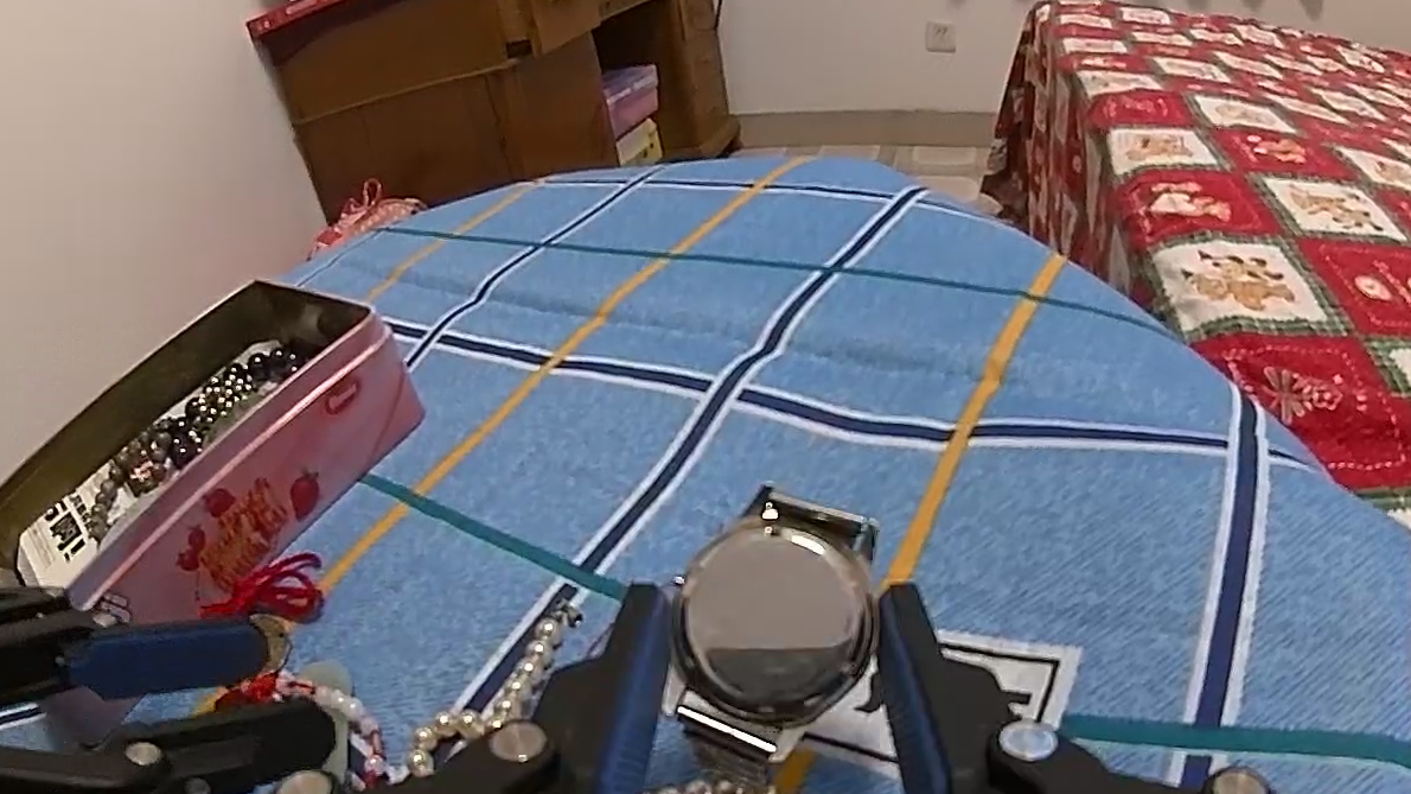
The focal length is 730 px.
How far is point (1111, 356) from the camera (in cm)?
20.8
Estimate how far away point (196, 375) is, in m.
0.291
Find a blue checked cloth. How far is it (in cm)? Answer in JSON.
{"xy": [1137, 551], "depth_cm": 14.7}
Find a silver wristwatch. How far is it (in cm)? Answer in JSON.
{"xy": [774, 615], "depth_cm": 11.6}
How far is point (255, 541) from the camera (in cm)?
20.5
